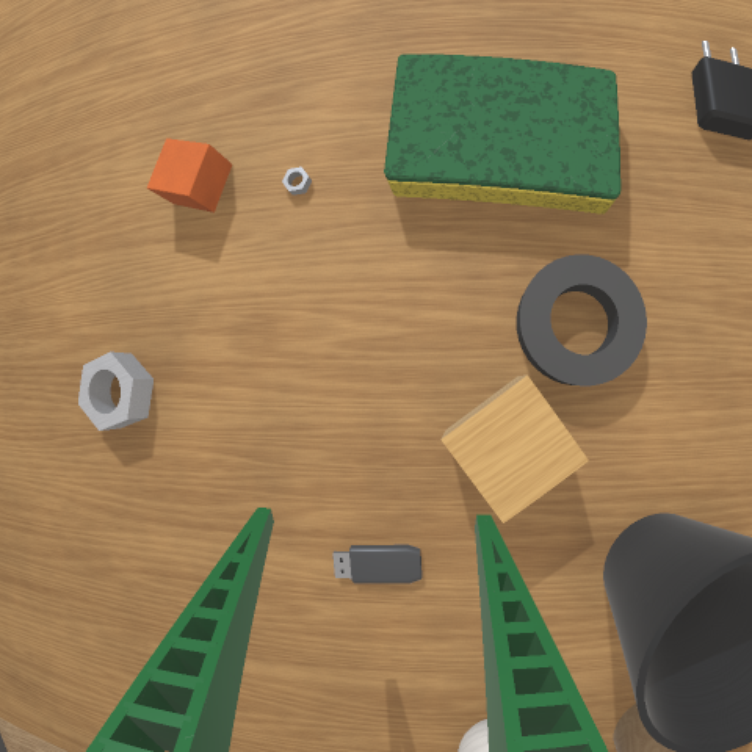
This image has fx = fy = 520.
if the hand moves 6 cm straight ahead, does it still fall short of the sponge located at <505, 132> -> Yep
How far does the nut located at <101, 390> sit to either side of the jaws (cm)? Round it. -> My estimate is 17 cm to the left.
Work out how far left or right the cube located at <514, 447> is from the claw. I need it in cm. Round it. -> Should be 5 cm to the right.
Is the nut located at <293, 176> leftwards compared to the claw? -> Yep
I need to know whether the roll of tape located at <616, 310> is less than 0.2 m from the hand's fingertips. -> Yep
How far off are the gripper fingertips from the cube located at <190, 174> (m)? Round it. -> 0.20 m from the fingertips.
